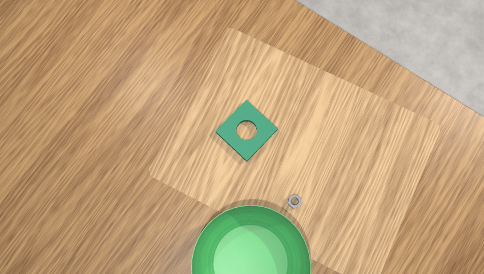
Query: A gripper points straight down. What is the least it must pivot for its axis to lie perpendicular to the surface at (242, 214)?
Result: 48 deg.
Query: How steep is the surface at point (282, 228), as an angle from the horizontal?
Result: 44 deg.
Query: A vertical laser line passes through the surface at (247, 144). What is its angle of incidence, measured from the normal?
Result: 0 deg.
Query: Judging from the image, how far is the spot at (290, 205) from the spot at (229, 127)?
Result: 15.9 centimetres.
